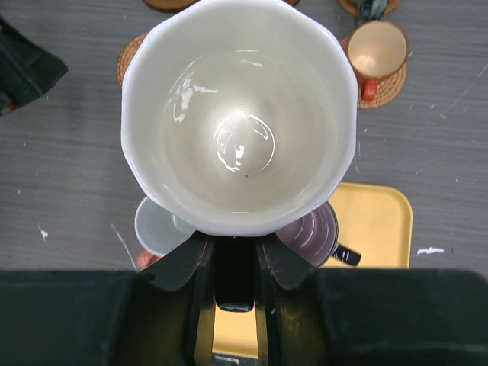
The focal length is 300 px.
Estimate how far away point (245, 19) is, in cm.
10.6
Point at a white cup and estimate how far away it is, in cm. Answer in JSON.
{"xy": [239, 88], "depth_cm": 12.9}
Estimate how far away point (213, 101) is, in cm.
13.0
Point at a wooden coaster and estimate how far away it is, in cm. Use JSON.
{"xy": [124, 53], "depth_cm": 40.4}
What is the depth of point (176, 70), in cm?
11.4
